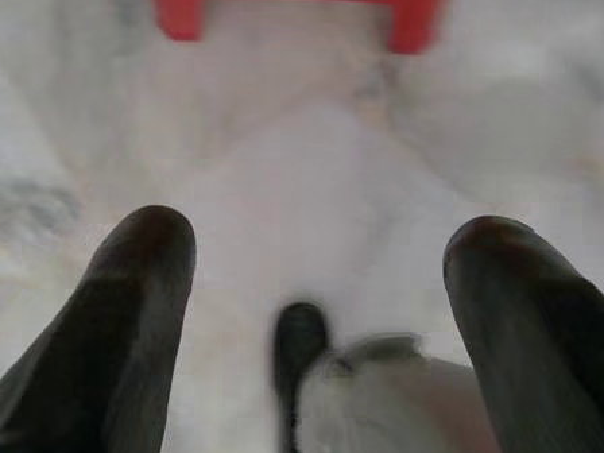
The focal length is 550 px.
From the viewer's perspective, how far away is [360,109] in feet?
2.141

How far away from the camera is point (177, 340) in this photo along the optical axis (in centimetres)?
9.7

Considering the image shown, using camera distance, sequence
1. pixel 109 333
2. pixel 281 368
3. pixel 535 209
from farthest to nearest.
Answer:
1. pixel 535 209
2. pixel 281 368
3. pixel 109 333

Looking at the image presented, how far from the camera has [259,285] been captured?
0.626m

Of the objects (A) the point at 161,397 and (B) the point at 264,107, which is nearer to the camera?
(A) the point at 161,397

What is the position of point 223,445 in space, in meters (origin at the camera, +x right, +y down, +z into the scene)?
(-0.089, 0.246, 0.609)

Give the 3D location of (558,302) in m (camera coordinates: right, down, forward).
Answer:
(0.034, 0.010, 0.072)

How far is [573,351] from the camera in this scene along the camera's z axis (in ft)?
0.217

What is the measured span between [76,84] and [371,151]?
0.360 m

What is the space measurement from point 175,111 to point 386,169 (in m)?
0.257

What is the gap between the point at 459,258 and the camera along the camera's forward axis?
0.100m

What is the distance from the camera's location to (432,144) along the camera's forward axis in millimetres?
654

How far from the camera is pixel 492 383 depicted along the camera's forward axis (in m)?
0.087

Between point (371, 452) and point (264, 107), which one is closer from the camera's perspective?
point (371, 452)

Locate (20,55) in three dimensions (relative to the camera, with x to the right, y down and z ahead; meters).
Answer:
(-0.338, -0.205, 0.640)

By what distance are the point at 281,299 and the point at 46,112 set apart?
1.164 feet

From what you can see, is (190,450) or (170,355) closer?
(170,355)

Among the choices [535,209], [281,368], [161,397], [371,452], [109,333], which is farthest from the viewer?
[535,209]

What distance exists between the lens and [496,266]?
0.089 metres

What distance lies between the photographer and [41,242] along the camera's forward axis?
0.615 metres

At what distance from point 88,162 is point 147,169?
0.070 m

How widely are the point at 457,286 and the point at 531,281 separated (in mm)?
22

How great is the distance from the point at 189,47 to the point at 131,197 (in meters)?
0.193
